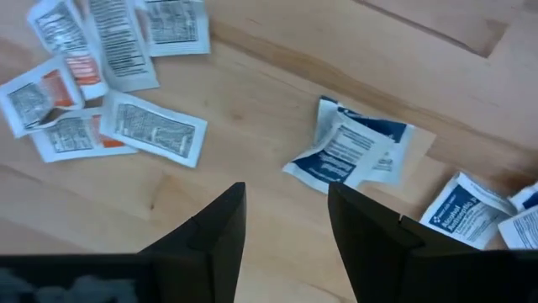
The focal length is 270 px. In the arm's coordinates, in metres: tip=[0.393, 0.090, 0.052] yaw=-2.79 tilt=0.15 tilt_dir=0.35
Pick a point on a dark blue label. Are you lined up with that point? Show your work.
Dark blue label: pixel (328, 168)
Spot straight below the gripper: (300, 148)
Offset right in the image: about 0.017 m
Offset up in the image: about -0.012 m
Image right, in the arm's axes = (cos(yaw), sin(yaw)) = (cos(-2.79), sin(-2.79)) = (-0.939, -0.344)
Image up, in the arm's axes = (-sin(yaw), cos(yaw)) = (0.344, -0.939)
Move = offset right * image right + offset up * image up = 0.017 * (-0.939, -0.344) + (-0.012) * (0.344, -0.939) = (-0.020, 0.005) m
New position = tip + move = (0.393, 0.090) + (-0.020, 0.005) = (0.373, 0.095) m
Length of the move = sqrt((-0.020)^2 + 0.005^2) = 0.021 m
Lined up (within 0.02 m)? 0.021 >= 0.02, so no
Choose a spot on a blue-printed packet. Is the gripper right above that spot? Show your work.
Blue-printed packet: pixel (467, 210)
Spot straight below the gripper: (300, 148)
Offset right in the image: about 0.103 m
Offset up in the image: about -0.036 m
Image right, in the arm's axes = (cos(yaw), sin(yaw)) = (cos(-2.79), sin(-2.79)) = (-0.939, -0.344)
Image up, in the arm's axes = (-sin(yaw), cos(yaw)) = (0.344, -0.939)
Move = offset right * image right + offset up * image up = 0.103 * (-0.939, -0.344) + (-0.036) * (0.344, -0.939) = (-0.109, -0.002) m
New position = tip + move = (0.393, 0.090) + (-0.109, -0.002) = (0.284, 0.088) m
Length of the move = sqrt((-0.109)^2 + (-0.002)^2) = 0.109 m
Lined up (within 0.02 m)? 0.109 >= 0.02, so no
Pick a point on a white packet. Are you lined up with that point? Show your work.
White packet: pixel (160, 130)
Spot straight below the gripper: (300, 148)
Offset right in the image: about -0.085 m
Offset up in the image: about 0.010 m
Image right, in the arm's axes = (cos(yaw), sin(yaw)) = (cos(-2.79), sin(-2.79)) = (-0.939, -0.344)
Image up, in the arm's axes = (-sin(yaw), cos(yaw)) = (0.344, -0.939)
Move = offset right * image right + offset up * image up = -0.085 * (-0.939, -0.344) + 0.010 * (0.344, -0.939) = (0.083, 0.020) m
New position = tip + move = (0.393, 0.090) + (0.083, 0.020) = (0.476, 0.110) m
Length of the move = sqrt(0.083^2 + 0.020^2) = 0.085 m
Lined up (within 0.02 m)? 0.085 >= 0.02, so no
